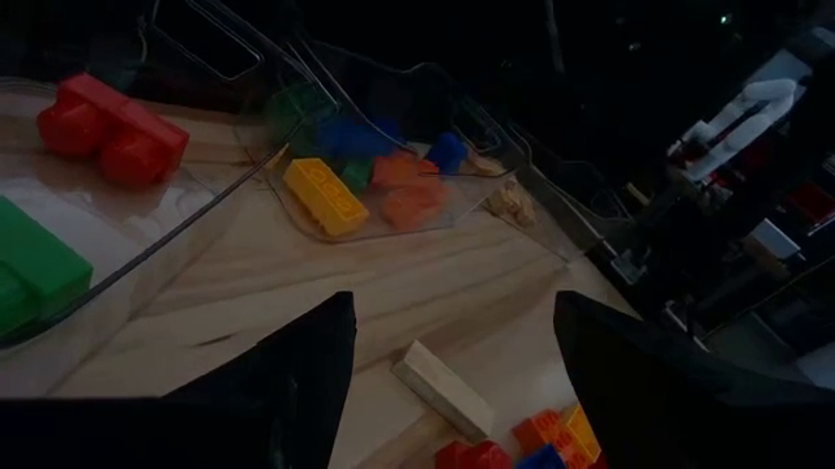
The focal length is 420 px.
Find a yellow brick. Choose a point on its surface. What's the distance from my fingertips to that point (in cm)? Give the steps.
Where the fingertips would meet: at (459, 312), depth ~ 11.0 cm
Yellow brick: at (337, 210), depth ~ 32.9 cm
Forward = object depth - fingertip depth = 32.9 - 11.0 = 21.9 cm
Right of the fingertips ~ -7.5 cm
Down from the fingertips ~ -4.1 cm
Distance = sqrt(forward**2 + right**2 + down**2) = sqrt(21.9**2 + (-7.5)**2 + (-4.1)**2) = 23.5 cm
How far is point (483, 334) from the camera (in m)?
0.390
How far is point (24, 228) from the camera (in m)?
0.164
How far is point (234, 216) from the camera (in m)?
0.299
